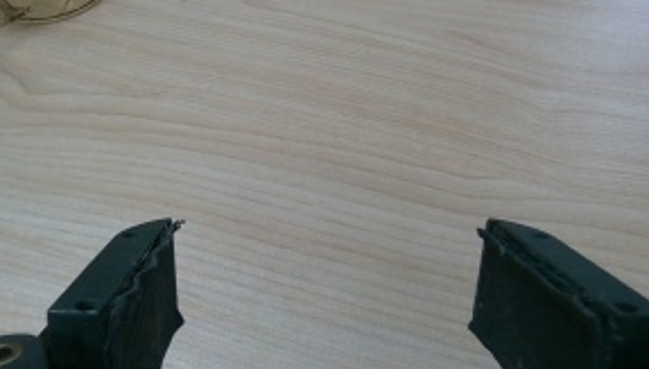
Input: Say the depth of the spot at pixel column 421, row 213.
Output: 19.0 cm
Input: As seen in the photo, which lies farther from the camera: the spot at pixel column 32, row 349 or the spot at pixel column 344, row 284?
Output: the spot at pixel column 344, row 284
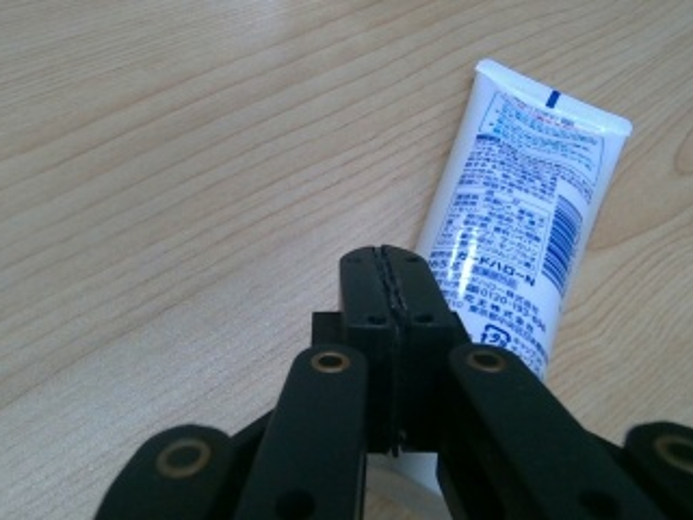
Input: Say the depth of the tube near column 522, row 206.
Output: 13.8 cm
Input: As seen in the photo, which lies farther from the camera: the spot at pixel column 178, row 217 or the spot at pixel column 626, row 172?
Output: the spot at pixel column 626, row 172
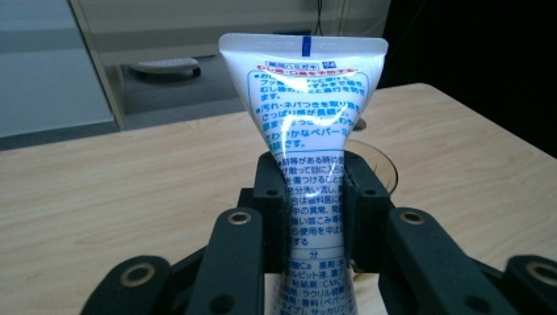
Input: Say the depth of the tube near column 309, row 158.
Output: 9.0 cm
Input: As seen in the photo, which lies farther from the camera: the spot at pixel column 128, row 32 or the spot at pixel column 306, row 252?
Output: the spot at pixel column 128, row 32
